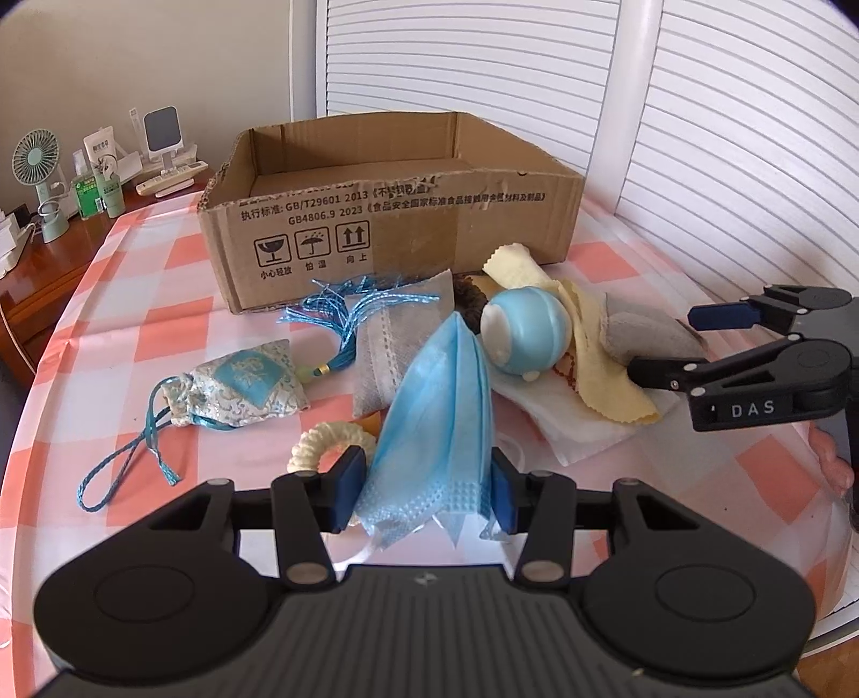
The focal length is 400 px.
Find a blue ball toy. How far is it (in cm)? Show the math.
Position in the image: (526, 336)
Edge pixels: (494, 367), (552, 295)
Apparent size = √((552 − 494)² + (367 − 295)²) = 92 px
True size ≈ 4.6 cm
Distance from the camera = focal length × true size ÷ apparent size = 400 × 4.6 ÷ 92 = 20.0 cm
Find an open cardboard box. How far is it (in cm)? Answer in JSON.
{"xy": [387, 226], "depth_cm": 22.6}
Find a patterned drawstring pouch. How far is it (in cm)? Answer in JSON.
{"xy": [242, 384], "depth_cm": 17.4}
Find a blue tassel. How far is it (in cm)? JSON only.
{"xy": [344, 312], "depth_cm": 23.4}
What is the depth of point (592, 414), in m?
0.182
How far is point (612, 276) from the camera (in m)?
0.292
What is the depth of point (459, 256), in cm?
25.8
